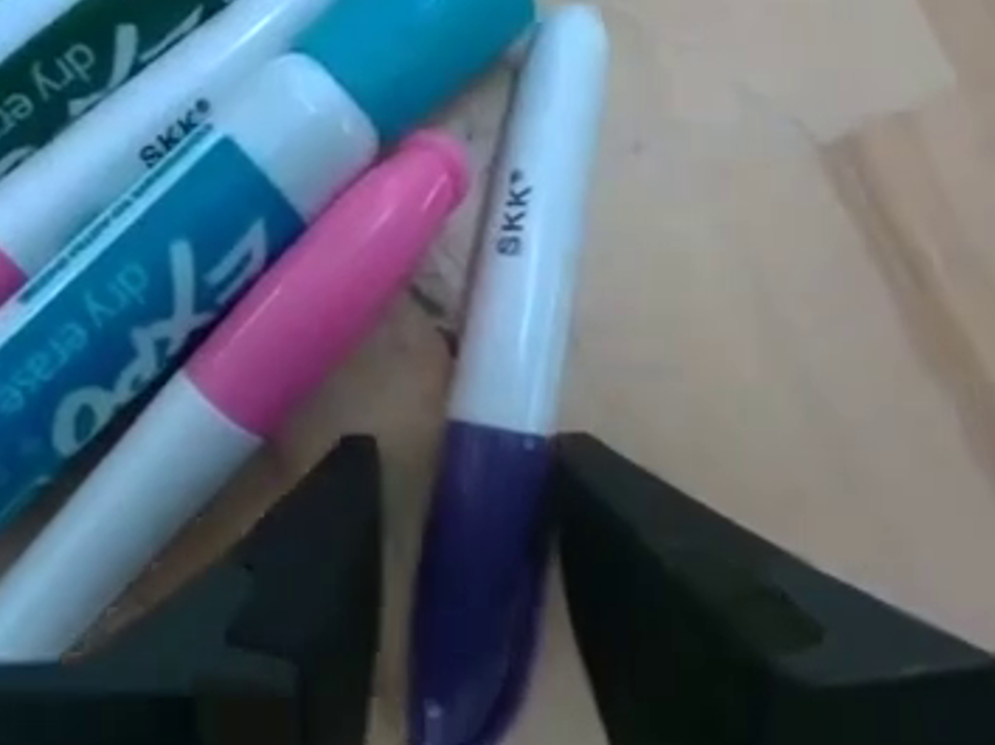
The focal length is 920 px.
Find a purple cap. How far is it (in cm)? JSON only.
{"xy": [479, 580], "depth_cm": 10.0}
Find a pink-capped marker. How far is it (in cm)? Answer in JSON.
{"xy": [310, 307], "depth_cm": 10.0}
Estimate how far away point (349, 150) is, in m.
0.10
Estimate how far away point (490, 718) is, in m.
0.10
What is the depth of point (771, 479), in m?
0.11
